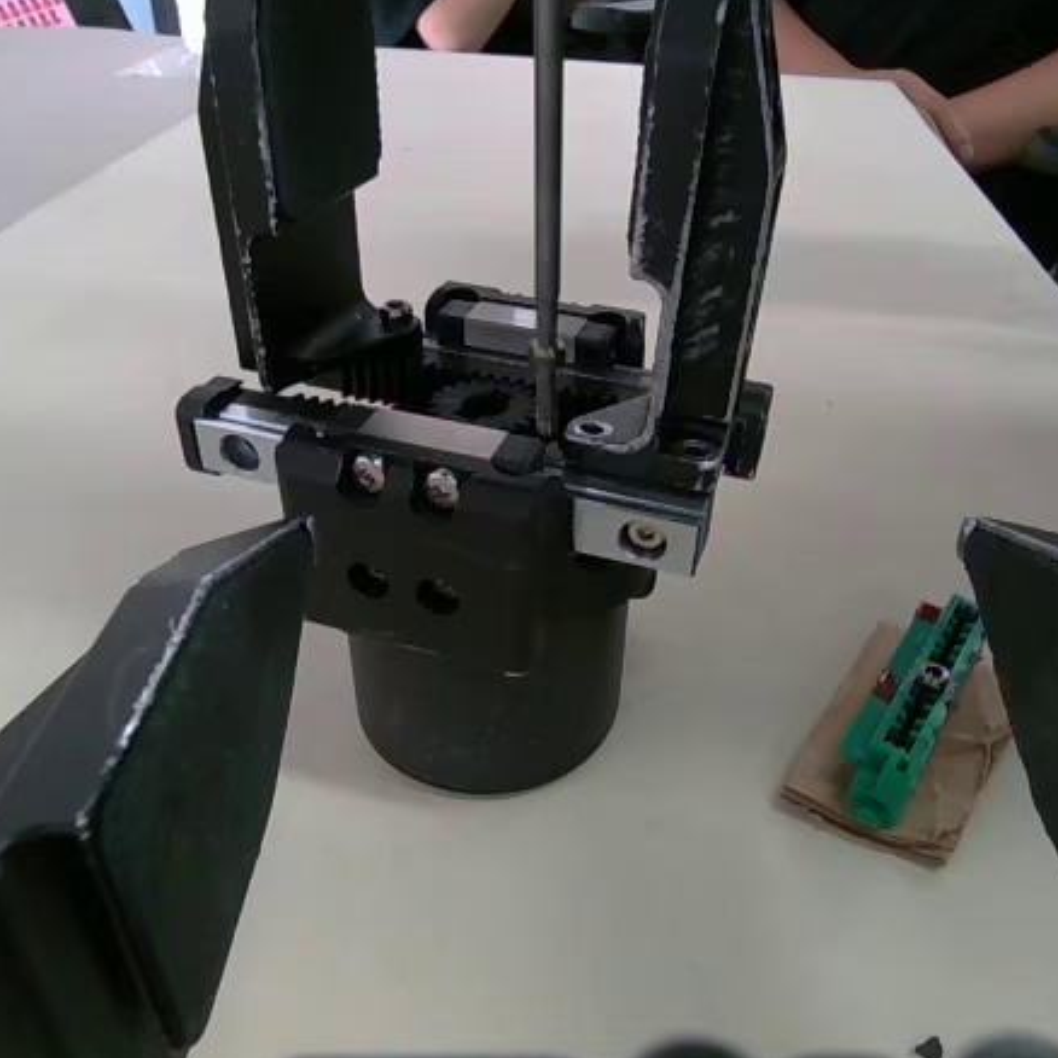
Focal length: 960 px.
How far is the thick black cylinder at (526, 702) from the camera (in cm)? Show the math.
Physical span ≈ 4.3 cm
Opposite edges: (363, 722), (620, 692)
Span in pixels = sqrt((620 - 363)^2 + (722 - 692)^2) = 259 px
Distance = focal length * physical span / span in pixels = 960 * 4.3 / 259 = 15.9 cm
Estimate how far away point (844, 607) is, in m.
0.196
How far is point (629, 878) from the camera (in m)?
0.143
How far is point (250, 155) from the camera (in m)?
0.113
